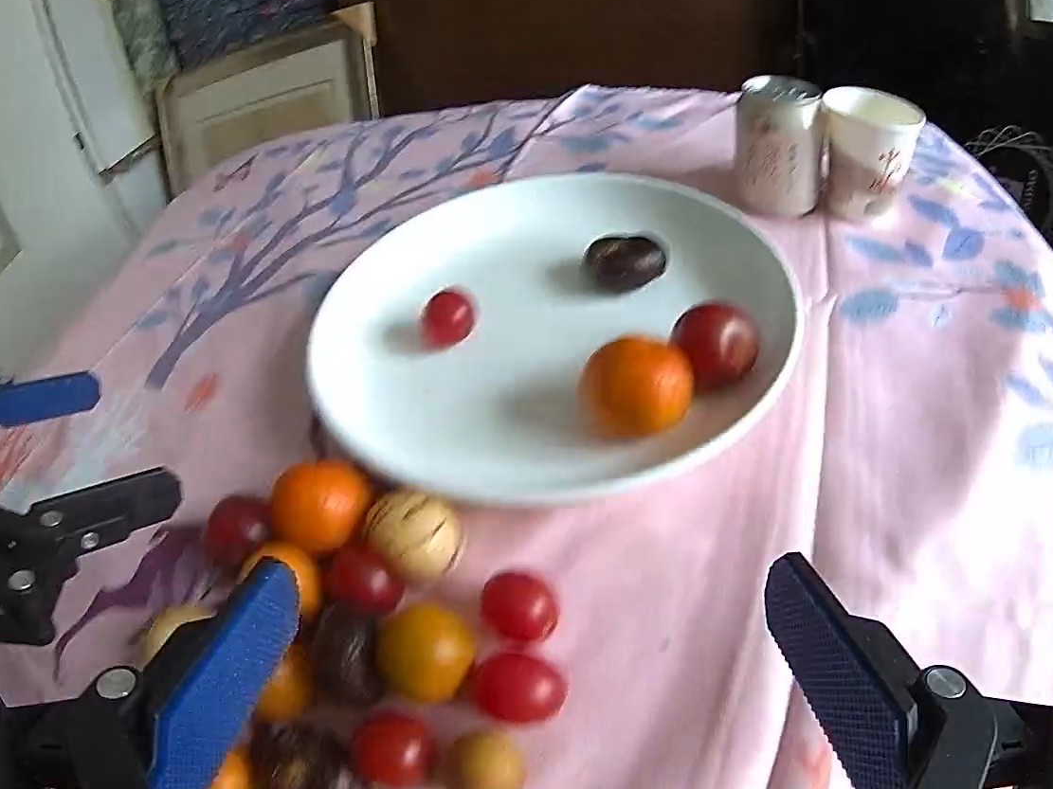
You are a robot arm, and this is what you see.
Suppose a lens blur is added that grows stronger with distance from the camera. Which of the paper cup at (x=874, y=129) or the dark brown wrinkled fruit at (x=305, y=779) would be more blurred? Answer: The paper cup.
Is the can at (x=779, y=129) closer to the image's right edge than to its left edge? Answer: Yes.
In this photo, which edge of the paper cup at (x=874, y=129) faces toward the dark brown wrinkled fruit at (x=305, y=779): left or right? Answer: Left.
If you subtract the horizontal image position of the dark brown wrinkled fruit at (x=305, y=779) from that of the paper cup at (x=874, y=129), measured from the left edge, is the result positive? Answer: Yes.
For a time-of-flight sensor at the lens, would the paper cup at (x=874, y=129) or the dark brown wrinkled fruit at (x=305, y=779) return its echo later? Answer the paper cup at (x=874, y=129) or the dark brown wrinkled fruit at (x=305, y=779). Answer: The paper cup.
